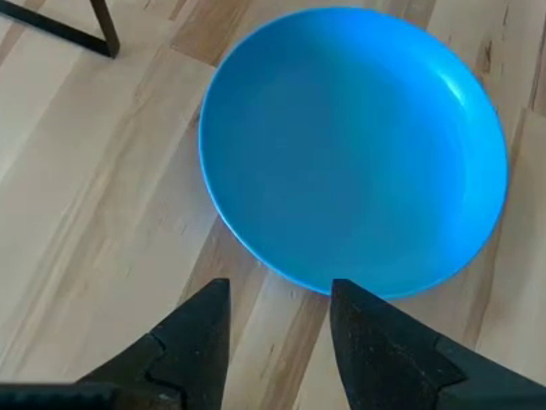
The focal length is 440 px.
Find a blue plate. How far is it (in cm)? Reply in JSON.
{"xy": [353, 150], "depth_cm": 30.2}
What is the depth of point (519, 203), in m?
0.31
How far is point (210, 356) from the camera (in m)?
0.07
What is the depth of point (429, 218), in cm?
29.1
